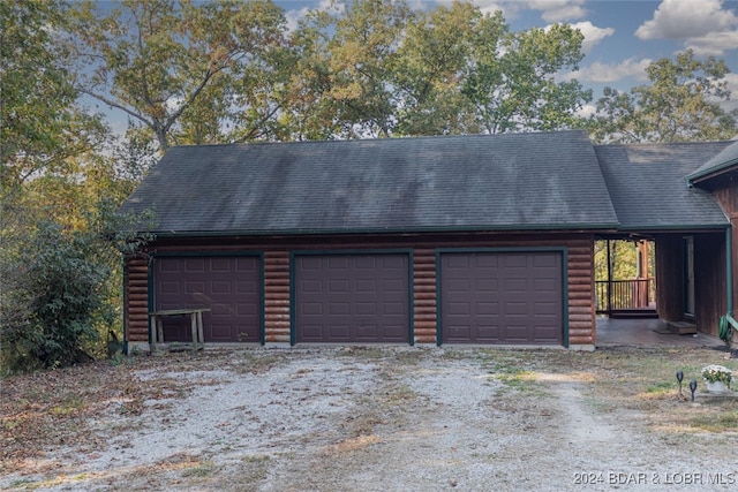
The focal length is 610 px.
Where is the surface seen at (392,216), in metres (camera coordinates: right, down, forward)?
(0.43, -0.55, 11.27)

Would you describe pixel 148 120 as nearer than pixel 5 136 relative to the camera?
No

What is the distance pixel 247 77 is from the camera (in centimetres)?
2291

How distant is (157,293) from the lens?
39.2 feet

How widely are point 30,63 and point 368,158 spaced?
7.98 m

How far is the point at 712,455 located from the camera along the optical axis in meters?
4.77

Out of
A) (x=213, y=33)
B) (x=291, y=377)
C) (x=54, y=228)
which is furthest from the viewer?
(x=213, y=33)

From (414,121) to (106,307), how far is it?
14.9 m

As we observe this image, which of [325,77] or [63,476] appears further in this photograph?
[325,77]

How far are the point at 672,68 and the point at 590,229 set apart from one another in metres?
22.4

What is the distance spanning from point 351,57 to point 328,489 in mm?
20774

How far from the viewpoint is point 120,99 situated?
882 inches

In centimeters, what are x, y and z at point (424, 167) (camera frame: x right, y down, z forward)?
(118, -165, 1290)

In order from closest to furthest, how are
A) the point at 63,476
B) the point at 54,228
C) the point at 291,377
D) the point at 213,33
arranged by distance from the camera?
the point at 63,476 → the point at 291,377 → the point at 54,228 → the point at 213,33

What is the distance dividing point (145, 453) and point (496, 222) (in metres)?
7.18

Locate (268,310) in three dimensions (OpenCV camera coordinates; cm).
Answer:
(-192, 123, 1169)

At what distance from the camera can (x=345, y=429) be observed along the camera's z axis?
5.89m

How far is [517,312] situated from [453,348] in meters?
1.31

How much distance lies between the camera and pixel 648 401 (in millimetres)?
6633

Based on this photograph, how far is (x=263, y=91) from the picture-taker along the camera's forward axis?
23500mm

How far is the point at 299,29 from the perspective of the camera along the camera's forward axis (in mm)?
24078

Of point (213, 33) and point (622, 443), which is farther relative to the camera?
point (213, 33)

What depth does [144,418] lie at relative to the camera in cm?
655
